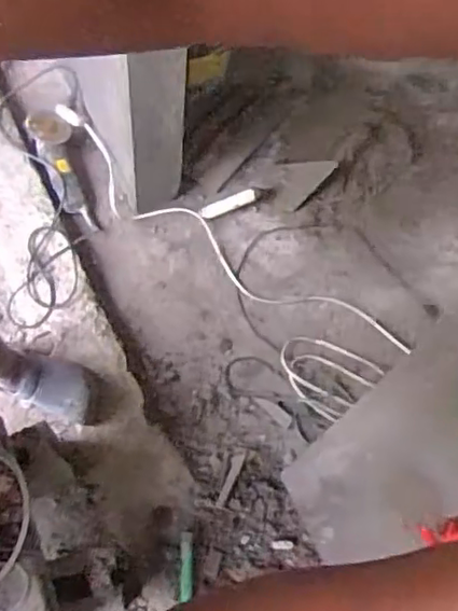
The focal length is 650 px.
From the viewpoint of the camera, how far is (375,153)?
5.496 feet

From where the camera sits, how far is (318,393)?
1423 millimetres

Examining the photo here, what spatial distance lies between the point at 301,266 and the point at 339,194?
0.728 feet

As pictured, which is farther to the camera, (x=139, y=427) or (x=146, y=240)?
(x=146, y=240)

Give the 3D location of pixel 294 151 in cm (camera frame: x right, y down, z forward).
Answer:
(17.3, -40.4, 168.1)

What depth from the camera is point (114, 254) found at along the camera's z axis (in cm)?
154.3

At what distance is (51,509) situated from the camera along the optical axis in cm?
130.6

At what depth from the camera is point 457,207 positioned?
5.399 feet

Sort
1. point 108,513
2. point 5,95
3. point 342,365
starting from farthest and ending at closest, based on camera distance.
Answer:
point 5,95, point 342,365, point 108,513

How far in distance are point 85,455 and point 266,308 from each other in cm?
51.7

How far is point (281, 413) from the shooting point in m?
1.409

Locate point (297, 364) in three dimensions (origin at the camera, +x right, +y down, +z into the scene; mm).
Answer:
(152, 130, 1454)

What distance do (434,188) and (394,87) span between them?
11.83 inches

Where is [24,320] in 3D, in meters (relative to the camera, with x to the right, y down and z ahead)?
(-0.456, 0.034, 1.423)

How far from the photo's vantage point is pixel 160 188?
156.3 cm

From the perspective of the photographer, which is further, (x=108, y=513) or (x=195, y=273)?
(x=195, y=273)

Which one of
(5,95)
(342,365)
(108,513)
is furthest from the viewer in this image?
(5,95)

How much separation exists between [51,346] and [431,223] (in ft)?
3.142

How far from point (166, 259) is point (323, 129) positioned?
55.8cm

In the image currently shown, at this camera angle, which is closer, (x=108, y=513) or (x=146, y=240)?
(x=108, y=513)

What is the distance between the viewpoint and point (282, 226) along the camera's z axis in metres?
1.583

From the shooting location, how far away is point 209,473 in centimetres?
133.0

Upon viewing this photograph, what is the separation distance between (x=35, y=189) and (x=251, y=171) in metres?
0.541
